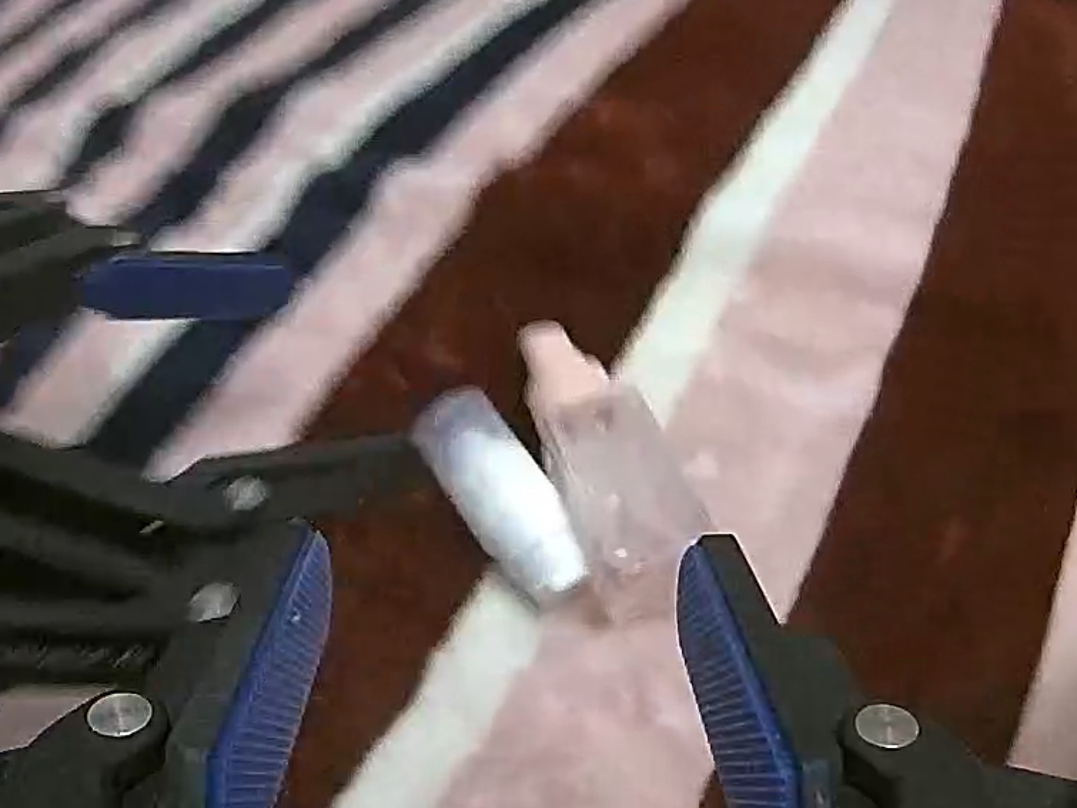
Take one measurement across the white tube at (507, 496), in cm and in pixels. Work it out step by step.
Physical size: about 2.5 cm
Opposite edges: (466, 525), (543, 471)
Size in the image = sqrt((543 - 466)^2 + (525 - 471)^2) = 94 px
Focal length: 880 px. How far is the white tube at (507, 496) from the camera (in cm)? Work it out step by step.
Distance = focal length * physical size / size in the image = 880 * 2.5 / 94 = 23.4 cm
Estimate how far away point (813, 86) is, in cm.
35.2
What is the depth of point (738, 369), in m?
0.263
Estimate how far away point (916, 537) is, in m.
0.220
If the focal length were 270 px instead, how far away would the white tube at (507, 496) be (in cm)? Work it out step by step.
Distance = focal length * physical size / size in the image = 270 * 2.5 / 94 = 7.2 cm
